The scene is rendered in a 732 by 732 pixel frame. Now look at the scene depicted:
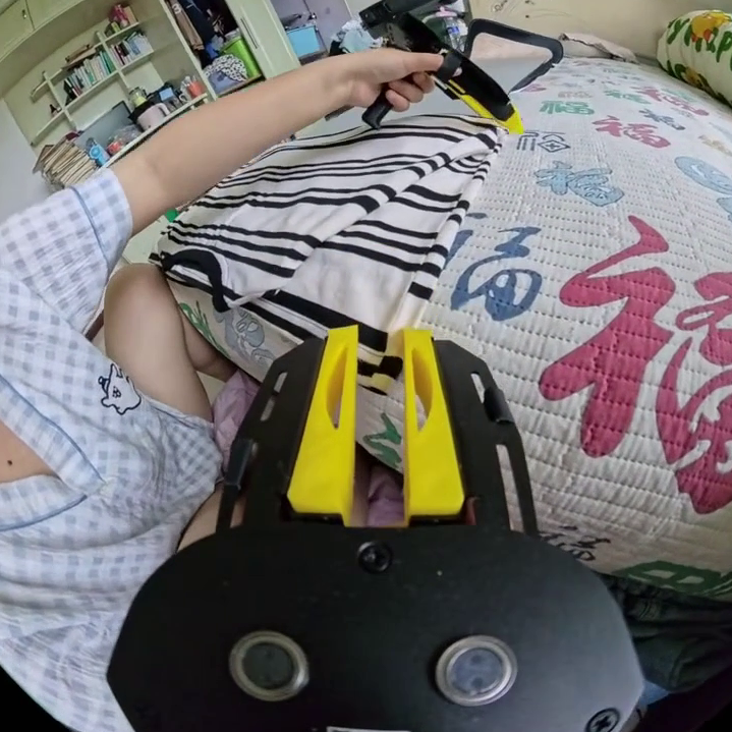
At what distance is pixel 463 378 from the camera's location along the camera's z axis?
0.301 ft

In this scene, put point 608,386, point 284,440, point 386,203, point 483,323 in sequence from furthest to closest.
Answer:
1. point 386,203
2. point 483,323
3. point 608,386
4. point 284,440

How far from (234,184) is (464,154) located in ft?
1.419

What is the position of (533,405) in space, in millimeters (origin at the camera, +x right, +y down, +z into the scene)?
(97, 25, 148)

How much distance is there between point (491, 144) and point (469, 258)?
0.192m

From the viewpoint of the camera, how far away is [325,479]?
6.8cm

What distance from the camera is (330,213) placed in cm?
24.2

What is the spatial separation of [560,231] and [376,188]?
17.0cm

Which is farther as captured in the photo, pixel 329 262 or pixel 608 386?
pixel 329 262

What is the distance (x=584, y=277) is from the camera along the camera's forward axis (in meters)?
0.152

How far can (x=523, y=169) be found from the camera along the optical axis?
229 mm

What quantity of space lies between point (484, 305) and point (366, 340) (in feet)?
0.267

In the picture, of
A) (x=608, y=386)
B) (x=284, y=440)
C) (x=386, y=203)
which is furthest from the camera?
(x=386, y=203)

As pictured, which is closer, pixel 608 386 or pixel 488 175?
pixel 608 386

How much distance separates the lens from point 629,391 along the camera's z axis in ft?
0.386

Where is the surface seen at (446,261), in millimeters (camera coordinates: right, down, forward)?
(59, -77, 196)

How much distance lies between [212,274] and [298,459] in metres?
0.303

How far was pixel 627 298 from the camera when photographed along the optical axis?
0.132m

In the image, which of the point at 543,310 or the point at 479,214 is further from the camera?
the point at 479,214

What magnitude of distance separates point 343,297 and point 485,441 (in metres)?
0.162

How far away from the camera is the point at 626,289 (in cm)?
13.5

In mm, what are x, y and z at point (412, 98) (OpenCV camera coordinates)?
(51, -307, 237)

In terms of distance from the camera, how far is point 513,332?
162 mm
